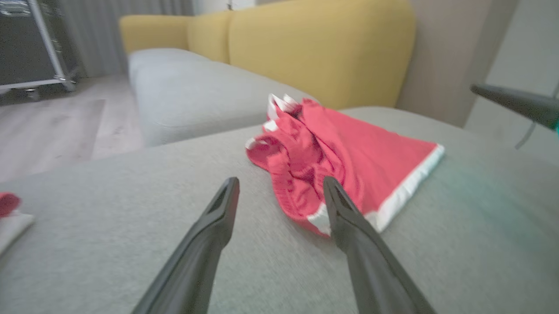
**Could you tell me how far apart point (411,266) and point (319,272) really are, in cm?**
7.9

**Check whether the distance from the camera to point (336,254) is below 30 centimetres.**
Yes.

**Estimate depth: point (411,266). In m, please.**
0.169

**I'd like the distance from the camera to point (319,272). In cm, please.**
15.9

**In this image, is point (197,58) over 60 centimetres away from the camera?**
Yes.

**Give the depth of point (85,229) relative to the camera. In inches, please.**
7.1

